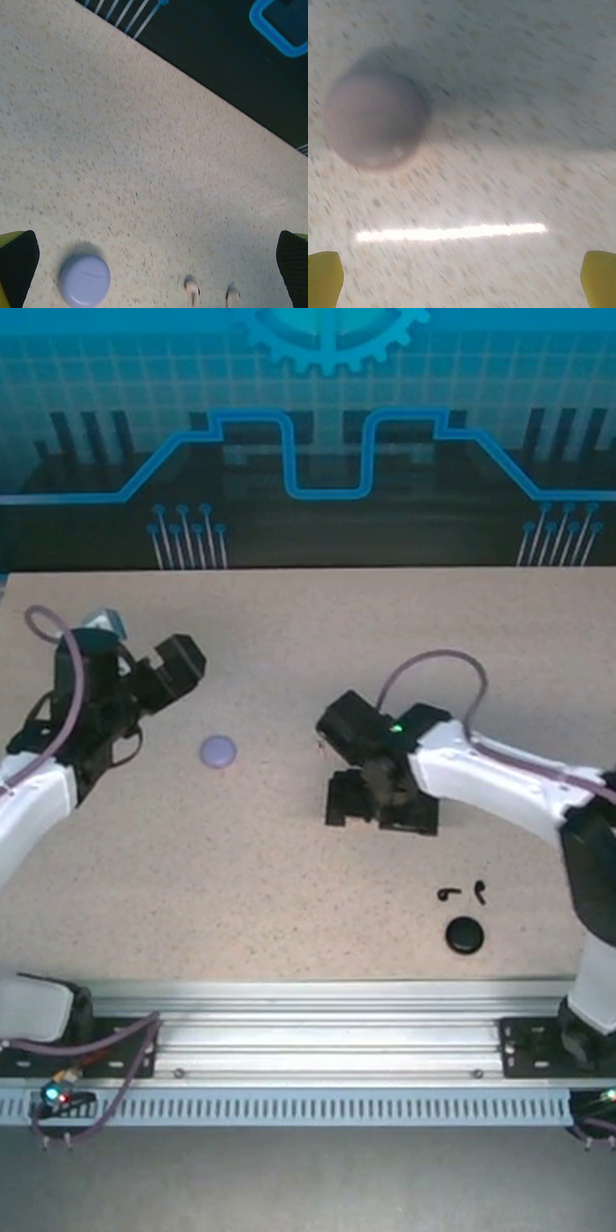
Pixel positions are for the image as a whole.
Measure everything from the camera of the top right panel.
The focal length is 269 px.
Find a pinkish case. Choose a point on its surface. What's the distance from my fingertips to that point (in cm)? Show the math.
Where the fingertips would meet: at (461, 265), depth ≈ 9.3 cm
Pinkish case: at (375, 129), depth ≈ 12.0 cm
Forward = object depth - fingertip depth = 12.0 - 9.3 = 2.7 cm
Right of the fingertips ≈ -3.8 cm
Down from the fingertips ≈ -5.1 cm
Straight-line distance = √(forward² + right² + down²) = √(2.7² + (-3.8)² + (-5.1)²) = 6.9 cm
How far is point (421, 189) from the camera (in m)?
0.148
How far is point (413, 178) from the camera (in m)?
0.147
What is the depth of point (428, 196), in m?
0.149
